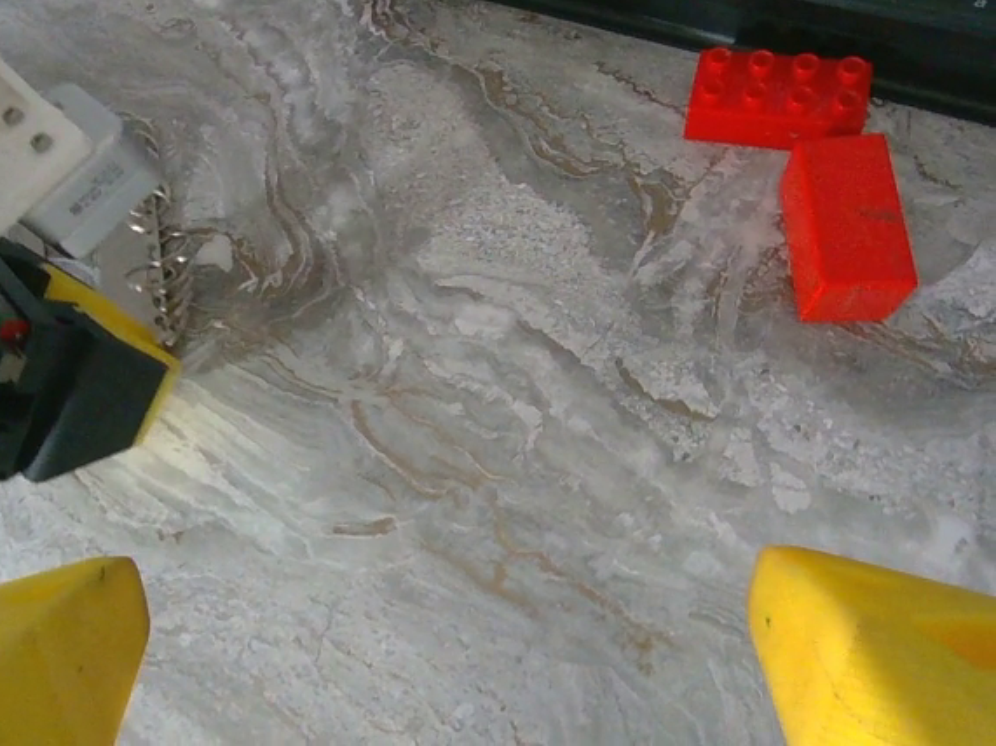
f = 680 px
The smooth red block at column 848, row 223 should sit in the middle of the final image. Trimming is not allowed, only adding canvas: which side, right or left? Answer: right
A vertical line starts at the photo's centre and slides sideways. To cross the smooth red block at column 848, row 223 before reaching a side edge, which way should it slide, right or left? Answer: right
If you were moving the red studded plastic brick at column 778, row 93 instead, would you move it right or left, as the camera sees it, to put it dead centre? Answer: left
